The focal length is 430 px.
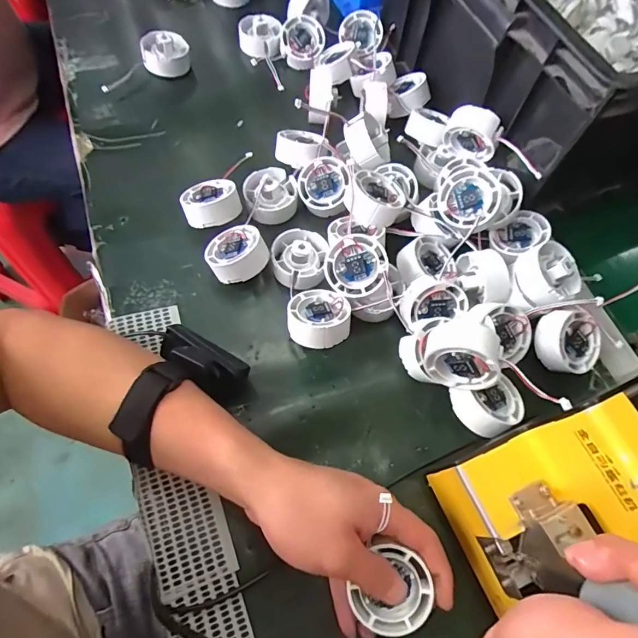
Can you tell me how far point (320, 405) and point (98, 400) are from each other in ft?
0.552

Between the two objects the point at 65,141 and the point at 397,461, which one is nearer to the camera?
the point at 397,461

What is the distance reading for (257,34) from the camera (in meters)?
0.551

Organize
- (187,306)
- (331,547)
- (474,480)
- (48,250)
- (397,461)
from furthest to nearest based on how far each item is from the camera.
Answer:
(48,250), (187,306), (397,461), (474,480), (331,547)

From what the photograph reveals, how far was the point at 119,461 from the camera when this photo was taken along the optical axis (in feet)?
3.323

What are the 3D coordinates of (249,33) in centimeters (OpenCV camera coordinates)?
(-8.9, -36.6, 54.7)

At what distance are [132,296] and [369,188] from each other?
243 mm

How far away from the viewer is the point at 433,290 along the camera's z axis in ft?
1.185

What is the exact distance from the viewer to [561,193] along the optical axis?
429 mm

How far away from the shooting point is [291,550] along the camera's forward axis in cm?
24.9

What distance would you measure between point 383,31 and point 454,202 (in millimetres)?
283

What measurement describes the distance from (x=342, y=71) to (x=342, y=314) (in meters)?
0.323

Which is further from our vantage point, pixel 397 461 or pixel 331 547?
pixel 397 461

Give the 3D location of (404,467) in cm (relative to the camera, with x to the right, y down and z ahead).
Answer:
(6.9, 12.0, 34.4)

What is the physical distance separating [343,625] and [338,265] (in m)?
0.263

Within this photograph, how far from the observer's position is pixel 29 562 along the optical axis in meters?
0.449

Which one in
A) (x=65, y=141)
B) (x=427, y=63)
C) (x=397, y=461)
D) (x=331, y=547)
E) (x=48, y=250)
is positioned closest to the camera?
(x=331, y=547)

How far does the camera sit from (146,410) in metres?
0.284

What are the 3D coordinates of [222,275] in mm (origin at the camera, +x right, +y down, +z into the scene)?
(-87, -39, 381)

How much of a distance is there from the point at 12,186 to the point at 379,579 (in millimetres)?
843

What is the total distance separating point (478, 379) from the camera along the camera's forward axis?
321mm

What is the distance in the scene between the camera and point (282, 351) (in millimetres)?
382

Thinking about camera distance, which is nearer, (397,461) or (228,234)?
(397,461)
